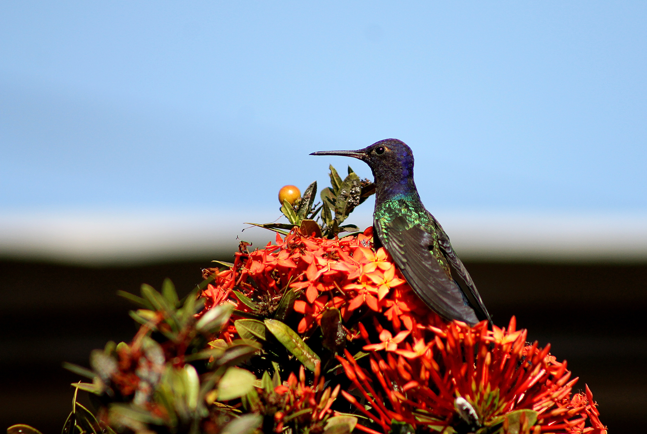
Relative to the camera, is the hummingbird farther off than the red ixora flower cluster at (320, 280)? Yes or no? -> yes
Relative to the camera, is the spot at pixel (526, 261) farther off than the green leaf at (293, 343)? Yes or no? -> yes
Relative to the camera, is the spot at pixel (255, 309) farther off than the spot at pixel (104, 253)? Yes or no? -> no
